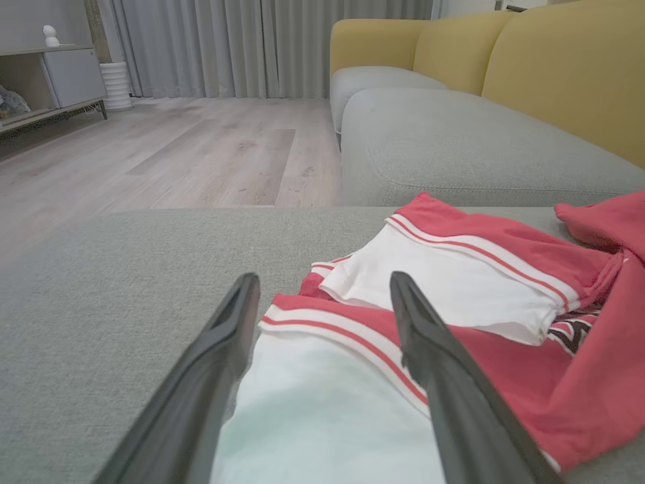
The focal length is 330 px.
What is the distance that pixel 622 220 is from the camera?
0.26 metres

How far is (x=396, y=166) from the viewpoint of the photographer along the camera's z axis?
1.968ft

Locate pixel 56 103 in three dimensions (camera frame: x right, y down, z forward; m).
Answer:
(-1.634, -0.854, 1.999)

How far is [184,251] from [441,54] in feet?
6.89

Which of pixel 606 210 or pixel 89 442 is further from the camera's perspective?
pixel 606 210

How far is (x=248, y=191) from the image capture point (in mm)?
1350

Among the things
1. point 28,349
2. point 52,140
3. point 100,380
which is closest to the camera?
point 100,380

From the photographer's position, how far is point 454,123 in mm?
783

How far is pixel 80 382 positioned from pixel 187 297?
81mm

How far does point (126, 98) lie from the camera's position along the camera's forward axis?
2.76 m

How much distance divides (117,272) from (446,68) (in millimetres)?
2016

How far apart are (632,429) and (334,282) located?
16.6cm

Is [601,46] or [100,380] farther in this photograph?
[601,46]

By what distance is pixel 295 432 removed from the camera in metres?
0.14

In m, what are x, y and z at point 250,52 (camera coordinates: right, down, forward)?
(-0.691, -1.821, 3.218)

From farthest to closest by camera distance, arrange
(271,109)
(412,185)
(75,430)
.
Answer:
(271,109), (412,185), (75,430)

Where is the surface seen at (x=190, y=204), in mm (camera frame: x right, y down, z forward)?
(-494, -142, 1243)

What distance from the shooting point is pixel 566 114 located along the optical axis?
92.8 cm

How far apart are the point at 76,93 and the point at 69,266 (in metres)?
2.53

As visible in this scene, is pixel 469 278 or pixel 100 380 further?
pixel 469 278

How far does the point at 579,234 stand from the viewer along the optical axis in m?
0.29

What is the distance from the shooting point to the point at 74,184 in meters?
1.40

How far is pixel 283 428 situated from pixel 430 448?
0.07 metres
